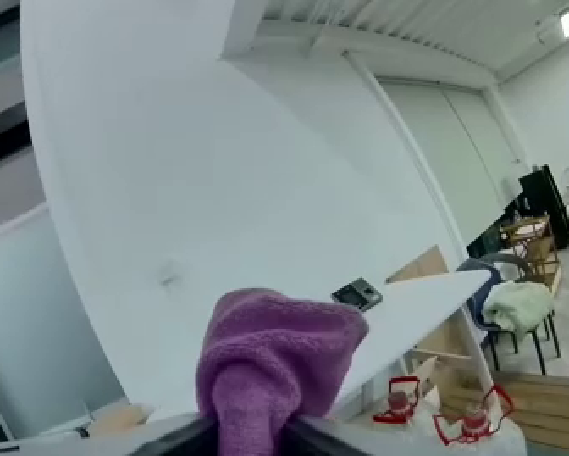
Query: Looking at this photo, is the purple cloth at column 266, row 361 or the spot at pixel column 168, row 173 farther from where the picture was taken?
Result: the spot at pixel column 168, row 173
Query: Which is closer: the spot at pixel column 139, row 192, the spot at pixel column 407, row 277?
Result: the spot at pixel column 139, row 192
Query: Not the pixel distance, the real one: how far is the spot at pixel column 139, row 192 from the spot at pixel column 185, row 383?
Result: 90.7 centimetres
Query: Where along the depth axis is the spot at pixel column 185, row 383, counting from the camera?
Result: 89.2 centimetres
Query: Which has the larger distance to the camera, the spot at pixel column 33, row 411 or the spot at pixel column 346, row 158?
Result: the spot at pixel column 346, row 158
Query: Please report the distance between the lens and the spot at pixel column 375, row 207.
Result: 167.7 centimetres
